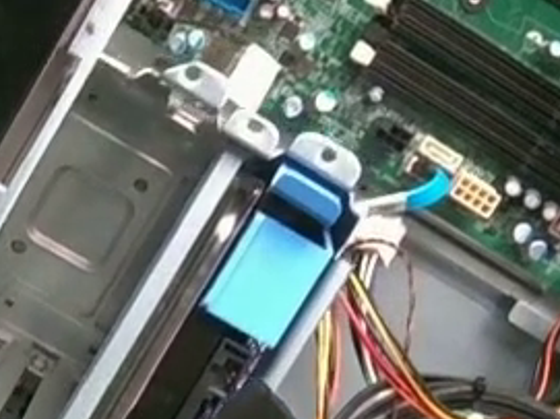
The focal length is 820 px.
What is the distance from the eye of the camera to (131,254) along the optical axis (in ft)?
1.138

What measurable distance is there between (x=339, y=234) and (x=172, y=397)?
2.26 inches

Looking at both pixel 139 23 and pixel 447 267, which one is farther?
pixel 447 267

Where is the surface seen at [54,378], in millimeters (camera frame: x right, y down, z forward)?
(-90, 68, 316)

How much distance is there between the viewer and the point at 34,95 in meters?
0.172

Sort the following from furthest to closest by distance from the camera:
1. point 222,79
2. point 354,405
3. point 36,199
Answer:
point 36,199
point 354,405
point 222,79

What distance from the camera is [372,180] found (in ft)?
1.147

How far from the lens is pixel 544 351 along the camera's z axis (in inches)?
13.76

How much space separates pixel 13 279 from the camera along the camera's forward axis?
340 mm

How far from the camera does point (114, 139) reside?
34.1cm

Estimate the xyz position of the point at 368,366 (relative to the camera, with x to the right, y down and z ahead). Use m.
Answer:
(0.034, 0.062, 0.325)

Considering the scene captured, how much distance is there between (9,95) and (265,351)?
3.41 inches

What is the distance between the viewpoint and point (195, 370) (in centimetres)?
19.9

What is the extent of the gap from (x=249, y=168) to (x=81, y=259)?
0.557 feet

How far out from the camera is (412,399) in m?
0.309

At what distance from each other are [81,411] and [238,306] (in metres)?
0.047

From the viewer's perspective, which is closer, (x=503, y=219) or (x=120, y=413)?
(x=120, y=413)

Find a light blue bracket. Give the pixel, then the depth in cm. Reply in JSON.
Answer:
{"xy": [271, 269], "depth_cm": 19.4}
